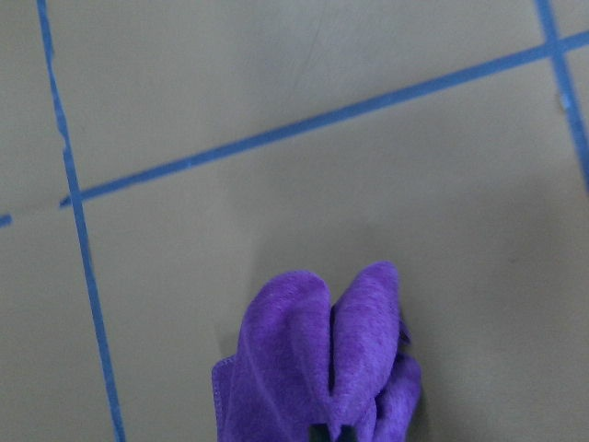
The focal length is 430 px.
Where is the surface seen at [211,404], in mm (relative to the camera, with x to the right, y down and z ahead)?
(-69, 152, 349)

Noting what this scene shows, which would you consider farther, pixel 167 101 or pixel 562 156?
pixel 167 101

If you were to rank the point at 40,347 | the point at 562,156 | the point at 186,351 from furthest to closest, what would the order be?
the point at 40,347 > the point at 186,351 > the point at 562,156

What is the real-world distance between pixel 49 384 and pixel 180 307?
0.148 meters

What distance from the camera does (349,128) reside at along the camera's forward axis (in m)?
0.335

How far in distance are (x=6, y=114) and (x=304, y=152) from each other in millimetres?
293

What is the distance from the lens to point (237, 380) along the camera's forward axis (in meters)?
0.242

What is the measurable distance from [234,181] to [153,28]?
158mm

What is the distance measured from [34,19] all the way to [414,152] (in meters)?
0.375

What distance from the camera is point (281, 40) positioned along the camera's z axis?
13.77 inches

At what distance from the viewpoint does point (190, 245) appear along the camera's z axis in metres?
0.359

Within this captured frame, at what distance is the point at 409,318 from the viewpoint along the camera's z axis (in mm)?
318

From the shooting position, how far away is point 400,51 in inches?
12.94

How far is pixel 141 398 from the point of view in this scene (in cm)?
36.3

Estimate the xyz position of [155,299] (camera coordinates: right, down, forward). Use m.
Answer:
(-0.120, 0.068, 0.364)

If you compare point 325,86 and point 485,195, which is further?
point 325,86

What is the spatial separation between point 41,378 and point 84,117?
240mm

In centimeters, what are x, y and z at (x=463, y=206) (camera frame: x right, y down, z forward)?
(12.4, -1.0, 31.4)

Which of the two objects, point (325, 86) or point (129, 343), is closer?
point (325, 86)

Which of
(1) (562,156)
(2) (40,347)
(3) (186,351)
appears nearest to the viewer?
(1) (562,156)

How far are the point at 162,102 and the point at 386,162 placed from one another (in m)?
0.199

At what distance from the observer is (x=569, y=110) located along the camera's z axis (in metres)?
0.302

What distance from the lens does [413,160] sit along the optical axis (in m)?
0.323
